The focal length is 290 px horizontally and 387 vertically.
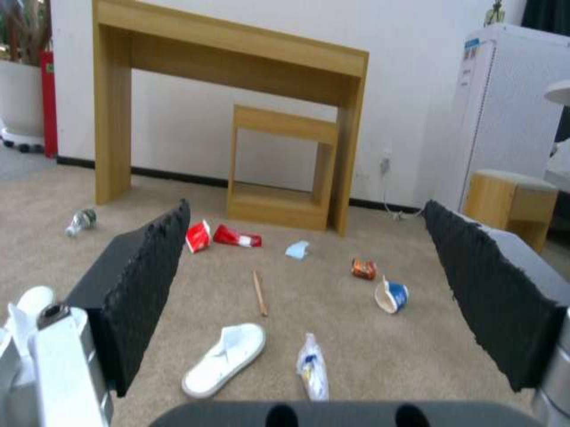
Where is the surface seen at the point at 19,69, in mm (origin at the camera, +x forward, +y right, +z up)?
(1950, -1818, 751)

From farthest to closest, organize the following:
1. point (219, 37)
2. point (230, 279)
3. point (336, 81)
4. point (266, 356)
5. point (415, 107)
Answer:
point (415, 107) → point (336, 81) → point (219, 37) → point (230, 279) → point (266, 356)

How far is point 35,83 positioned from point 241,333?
224.6 cm

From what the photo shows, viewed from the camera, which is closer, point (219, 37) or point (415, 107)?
point (219, 37)

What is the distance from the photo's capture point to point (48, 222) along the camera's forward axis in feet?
3.976

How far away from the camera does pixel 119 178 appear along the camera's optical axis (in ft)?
5.409

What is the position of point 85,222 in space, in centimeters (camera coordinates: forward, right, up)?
(118.6, -83.0, -2.4)

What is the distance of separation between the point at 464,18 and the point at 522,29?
0.619 m

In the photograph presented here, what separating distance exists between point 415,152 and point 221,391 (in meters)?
2.080

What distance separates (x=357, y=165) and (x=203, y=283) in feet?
5.049

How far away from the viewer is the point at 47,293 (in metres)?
0.783

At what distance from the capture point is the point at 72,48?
72.32 inches

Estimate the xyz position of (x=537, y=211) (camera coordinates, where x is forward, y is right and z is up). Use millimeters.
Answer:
(1375, 1224, 13)

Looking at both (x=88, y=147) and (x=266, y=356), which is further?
(x=88, y=147)

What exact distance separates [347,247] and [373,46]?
121.4 cm

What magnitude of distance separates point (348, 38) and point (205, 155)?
119.7 cm

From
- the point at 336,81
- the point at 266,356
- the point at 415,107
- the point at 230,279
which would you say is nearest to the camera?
the point at 266,356

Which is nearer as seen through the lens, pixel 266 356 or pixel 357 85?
pixel 266 356

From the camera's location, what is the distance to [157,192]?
5.854 ft

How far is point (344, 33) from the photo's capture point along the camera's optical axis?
2.008 metres

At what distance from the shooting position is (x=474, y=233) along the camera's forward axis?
9.7 cm

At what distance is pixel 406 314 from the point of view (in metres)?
1.056

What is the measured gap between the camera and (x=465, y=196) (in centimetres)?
172.7
